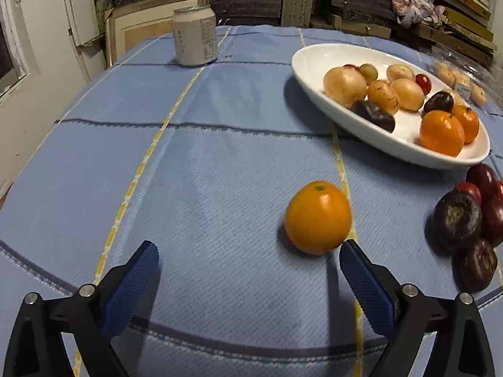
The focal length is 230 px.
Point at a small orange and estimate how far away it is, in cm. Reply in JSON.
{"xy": [318, 222], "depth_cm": 10.6}
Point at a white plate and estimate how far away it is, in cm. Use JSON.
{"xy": [314, 60], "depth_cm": 25.6}
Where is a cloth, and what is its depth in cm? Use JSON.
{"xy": [195, 161], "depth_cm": 17.6}
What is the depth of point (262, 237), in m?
0.135
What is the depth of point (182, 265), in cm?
12.3
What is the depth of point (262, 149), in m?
0.184
